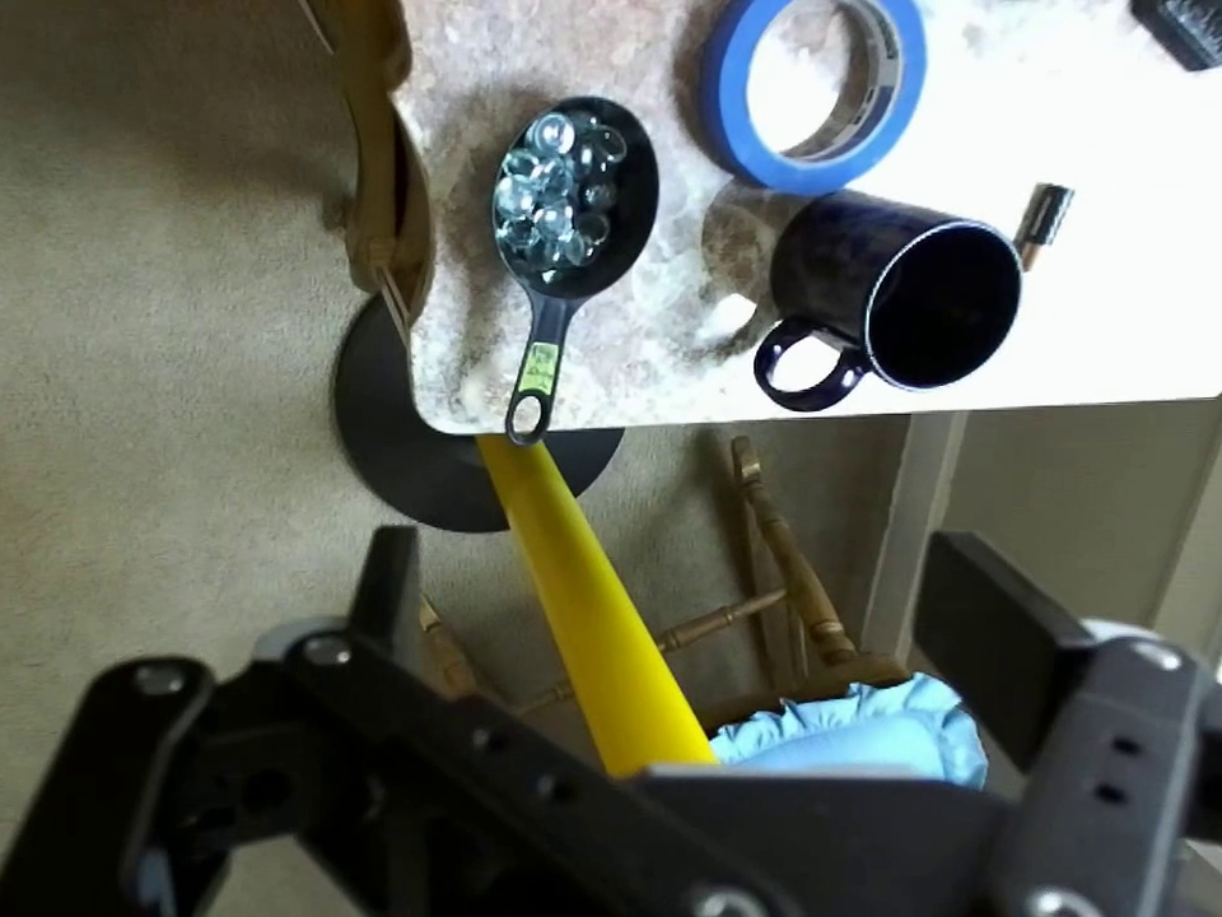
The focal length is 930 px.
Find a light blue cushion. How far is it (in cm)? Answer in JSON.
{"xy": [854, 732], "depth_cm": 81.6}
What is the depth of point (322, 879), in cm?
141.6
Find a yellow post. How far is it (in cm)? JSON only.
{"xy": [593, 600], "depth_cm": 67.8}
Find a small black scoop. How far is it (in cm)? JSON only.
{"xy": [547, 335], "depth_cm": 46.1}
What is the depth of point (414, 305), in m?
0.50
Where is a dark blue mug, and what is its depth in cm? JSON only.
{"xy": [834, 254], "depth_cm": 45.5}
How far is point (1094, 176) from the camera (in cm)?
52.5
